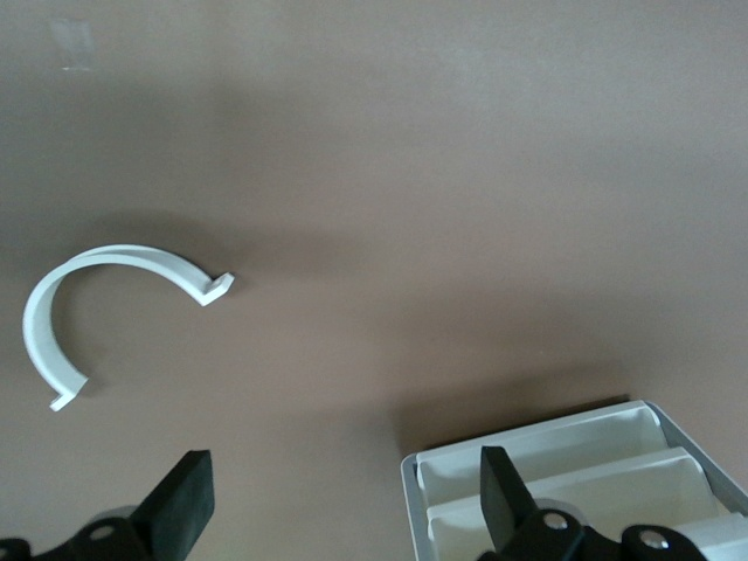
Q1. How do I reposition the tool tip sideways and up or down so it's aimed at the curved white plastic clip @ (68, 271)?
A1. left: 23.2 cm and up: 5.6 cm

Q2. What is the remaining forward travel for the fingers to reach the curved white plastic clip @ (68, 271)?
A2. 19.3 cm

